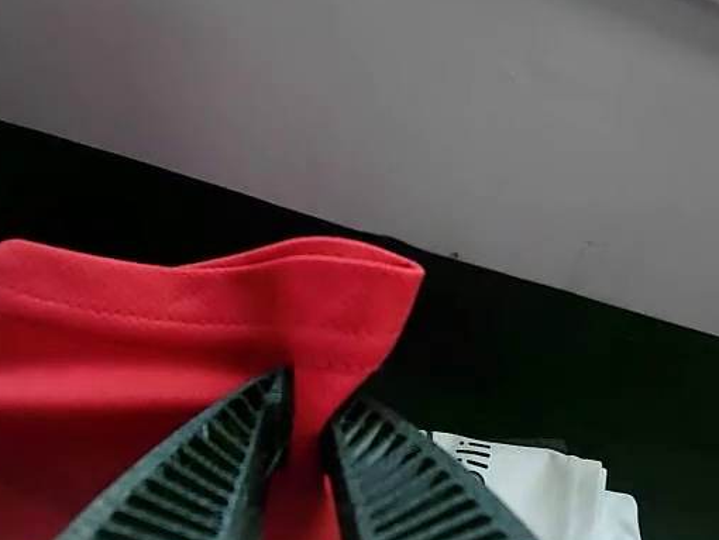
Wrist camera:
<question>Out of pixel (x=530, y=457) and pixel (x=174, y=525), which one is the farther away?</question>
<answer>Pixel (x=530, y=457).</answer>
<question>Find the depth of pixel (x=577, y=210).</question>
<answer>Approximately 17.7 in.</answer>
<question>what depth is pixel (x=640, y=384) at</question>
<answer>I'd estimate 18.4 in.</answer>
<question>Pixel (x=419, y=31) — depth?</question>
<answer>The depth is 14.3 in.</answer>
<question>camera to pixel (x=458, y=126) longer than camera to pixel (x=550, y=310)? Answer yes or no.</question>
<answer>No</answer>
<question>how far away is pixel (x=577, y=210) from pixel (x=640, y=384)</question>
<answer>That's roughly 5.4 in.</answer>
